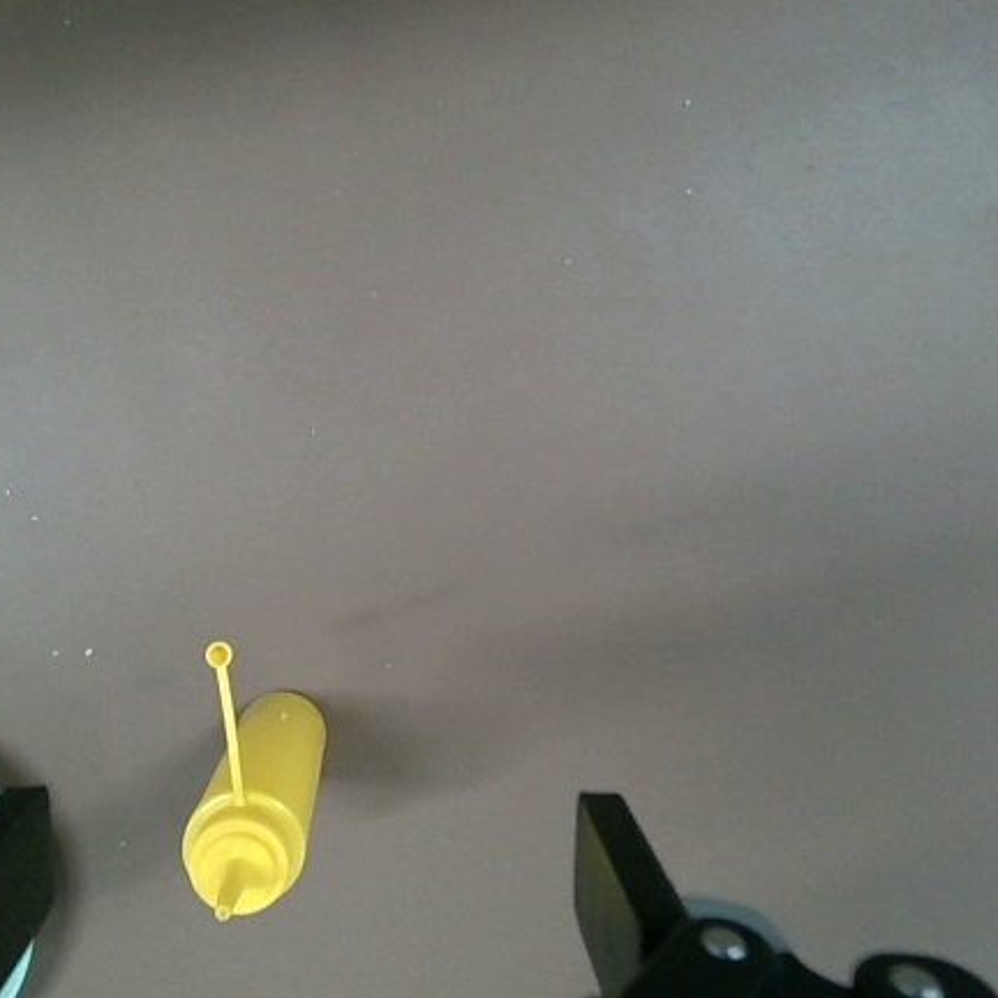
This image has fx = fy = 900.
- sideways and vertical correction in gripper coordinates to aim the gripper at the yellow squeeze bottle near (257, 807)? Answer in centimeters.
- Left: 4 cm, down: 8 cm.
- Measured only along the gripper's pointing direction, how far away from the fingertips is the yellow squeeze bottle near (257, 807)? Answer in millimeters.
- 171 mm.
